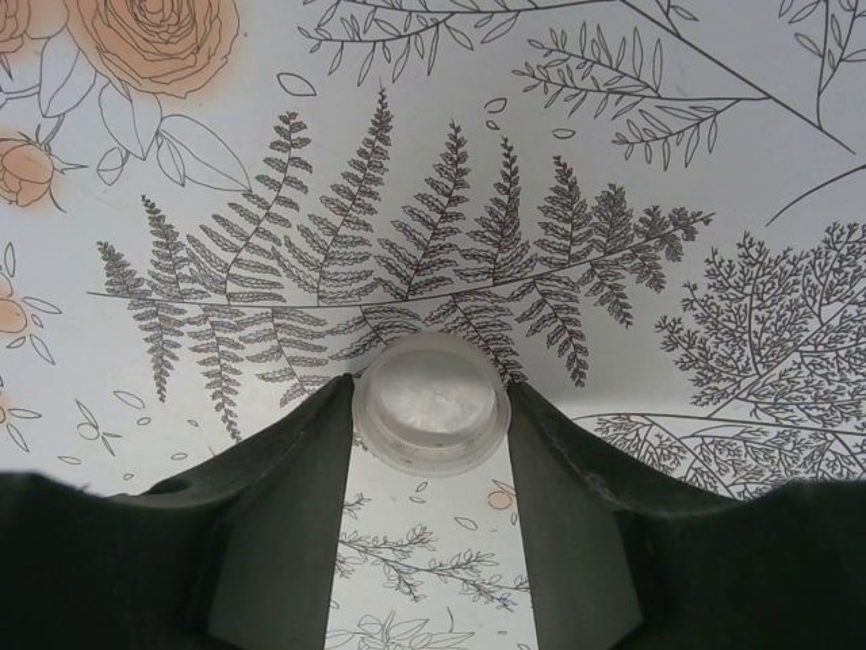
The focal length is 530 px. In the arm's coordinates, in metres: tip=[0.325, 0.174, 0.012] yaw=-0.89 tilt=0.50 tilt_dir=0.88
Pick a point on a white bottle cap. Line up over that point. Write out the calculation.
White bottle cap: pixel (430, 406)
Going straight down, the gripper lands at: (429, 391)
Gap right in the image ≈ 0.001 m
Gap up in the image ≈ -0.001 m
Image right, in the arm's axes = (cos(yaw), sin(yaw)) = (cos(-0.89), sin(-0.89)) = (0.629, -0.777)
Image up, in the arm's axes = (-sin(yaw), cos(yaw)) = (0.777, 0.629)
Move = gap right × image right + gap up × image up = 0.001 × (0.629, -0.777) + (-0.001) × (0.777, 0.629) = (0.000, -0.001) m
Target = tip + move = (0.325, 0.174) + (0.000, -0.001) = (0.325, 0.173) m
Length of the move = √(0.000² + (-0.001)²) = 0.001 m
Lined up before moving (within 0.02 m)? 0.001 < 0.02, so yes
